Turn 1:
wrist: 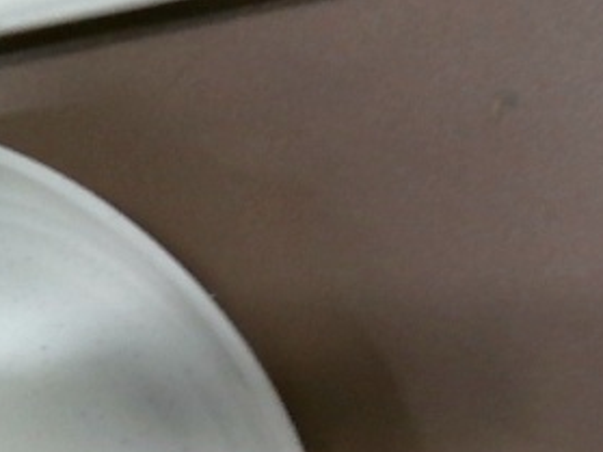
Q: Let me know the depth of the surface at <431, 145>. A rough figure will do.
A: 168 millimeters.
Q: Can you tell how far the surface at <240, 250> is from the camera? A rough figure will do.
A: 182 millimeters.
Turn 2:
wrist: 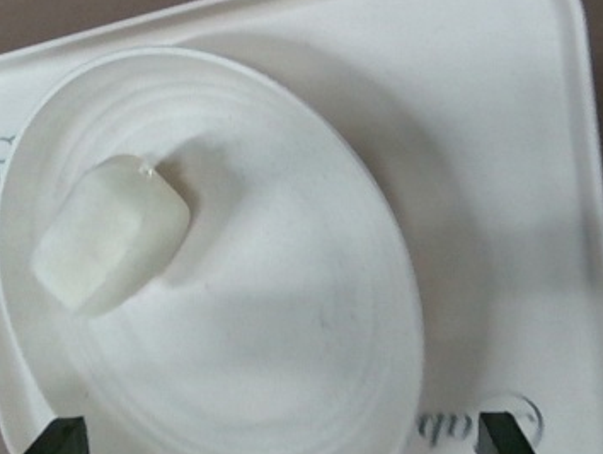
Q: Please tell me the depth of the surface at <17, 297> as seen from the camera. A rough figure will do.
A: 326 millimeters.
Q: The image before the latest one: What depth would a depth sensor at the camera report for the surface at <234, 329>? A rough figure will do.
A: 179 millimeters.
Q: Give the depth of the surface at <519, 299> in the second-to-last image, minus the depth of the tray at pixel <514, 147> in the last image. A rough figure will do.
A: -48 millimeters.
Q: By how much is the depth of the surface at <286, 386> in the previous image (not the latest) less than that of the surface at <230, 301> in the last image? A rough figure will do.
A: 100 millimeters.
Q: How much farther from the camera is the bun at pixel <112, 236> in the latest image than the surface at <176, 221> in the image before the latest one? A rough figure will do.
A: 62 millimeters.
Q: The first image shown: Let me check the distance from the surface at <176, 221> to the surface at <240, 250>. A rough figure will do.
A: 16 millimeters.
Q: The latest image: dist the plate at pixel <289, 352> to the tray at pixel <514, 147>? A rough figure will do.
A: 122 millimeters.
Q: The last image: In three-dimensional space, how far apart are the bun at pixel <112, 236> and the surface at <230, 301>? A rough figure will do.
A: 59 millimeters.
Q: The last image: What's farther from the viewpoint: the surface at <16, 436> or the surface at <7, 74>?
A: The surface at <16, 436>.
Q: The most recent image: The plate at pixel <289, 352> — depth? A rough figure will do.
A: 272 millimeters.
